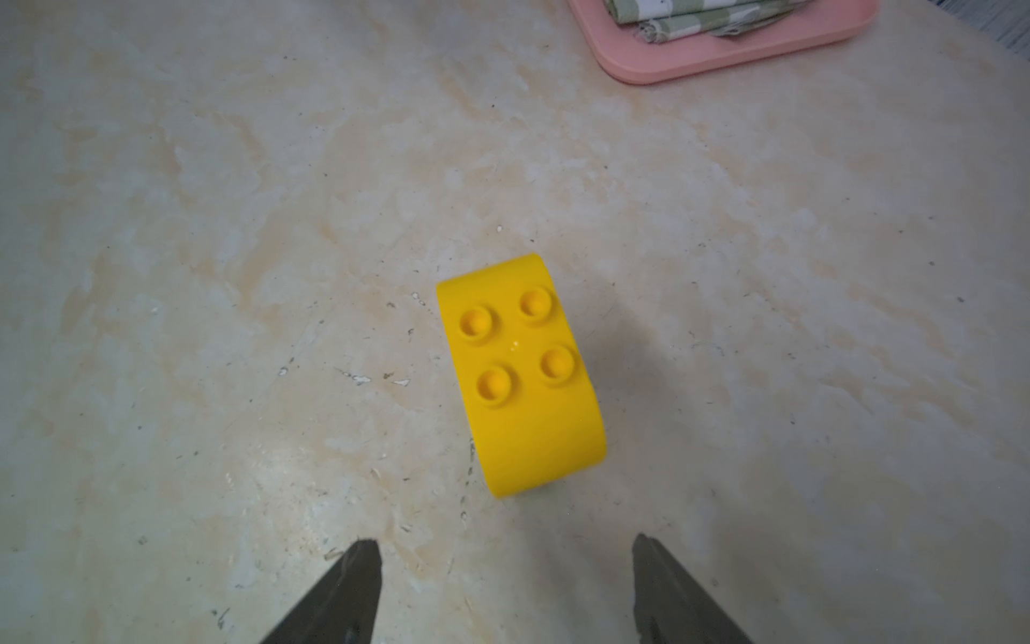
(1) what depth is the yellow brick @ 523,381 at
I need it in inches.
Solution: 3.3 inches
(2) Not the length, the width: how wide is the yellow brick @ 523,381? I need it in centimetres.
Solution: 2.9 centimetres
